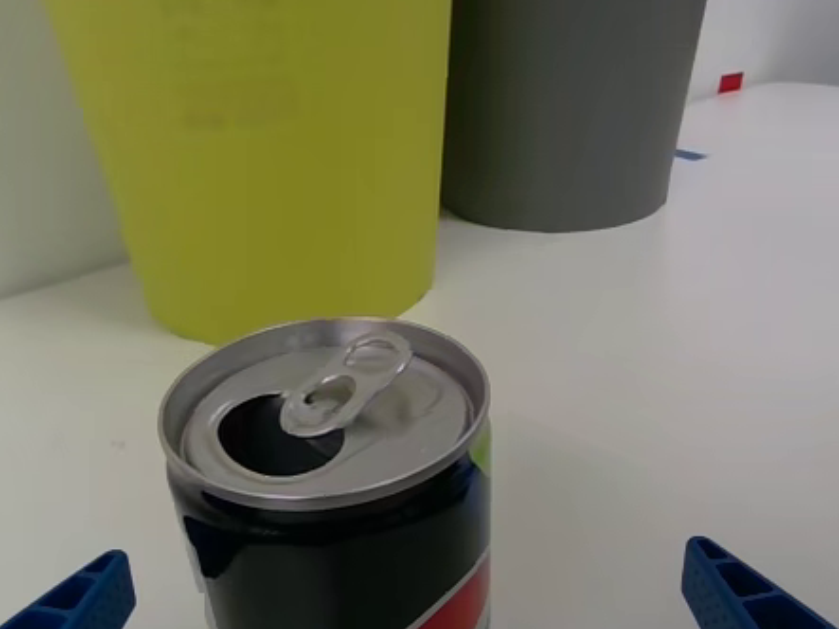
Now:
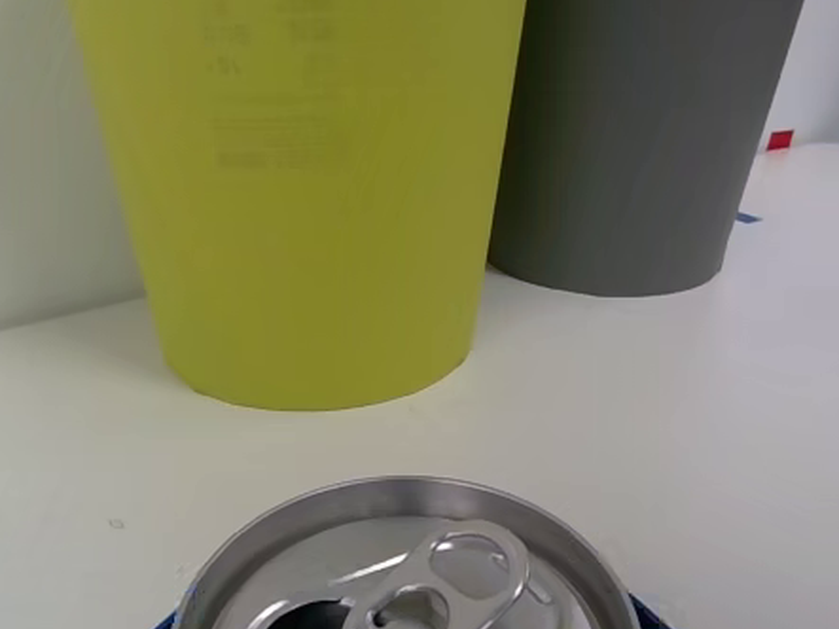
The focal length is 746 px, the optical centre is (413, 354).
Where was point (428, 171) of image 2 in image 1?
[373, 120]
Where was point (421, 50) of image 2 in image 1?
[356, 9]
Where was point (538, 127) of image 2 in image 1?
[482, 79]
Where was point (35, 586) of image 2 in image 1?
[51, 499]
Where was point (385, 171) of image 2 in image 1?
[334, 122]
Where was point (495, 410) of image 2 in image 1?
[452, 335]
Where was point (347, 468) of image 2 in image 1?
hidden
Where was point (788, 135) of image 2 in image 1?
[738, 77]
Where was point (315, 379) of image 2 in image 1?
[287, 318]
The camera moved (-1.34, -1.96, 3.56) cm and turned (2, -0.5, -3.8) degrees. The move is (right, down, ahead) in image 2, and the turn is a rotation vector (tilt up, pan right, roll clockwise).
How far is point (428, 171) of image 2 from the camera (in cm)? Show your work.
Same point in image 1: (373, 120)
Lens distortion: small
Corrected for the turn = (373, 120) rotated by (-2, 0.5, 3.8) degrees = (394, 146)
Disparity in x = 394 - 428 = -34 px
Pixels from centre = 394 - 413 = -19 px
Depth = (focal length * move right - pixels from centre * move ahead) / disparity = (746 * (-1.34) - (-19) * 3.56) / (-34) = (-999.64 - (-67.64)) / (-34) = -932 / (-34) = 27.4 cm
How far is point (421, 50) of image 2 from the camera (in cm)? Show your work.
Same point in image 1: (356, 9)
Lens distortion: small
Corrected for the turn = (356, 9) rotated by (-2, 0.5, 3.8) degrees = (385, 38)
Disparity in x = 385 - 421 = -36 px
Pixels from centre = 385 - 413 = -28 px
Depth = (focal length * move right - pixels from centre * move ahead) / disparity = (746 * (-1.34) - (-28) * 3.56) / (-36) = (-999.64 - (-99.68)) / (-36) = -899.96 / (-36) = 25.0 cm
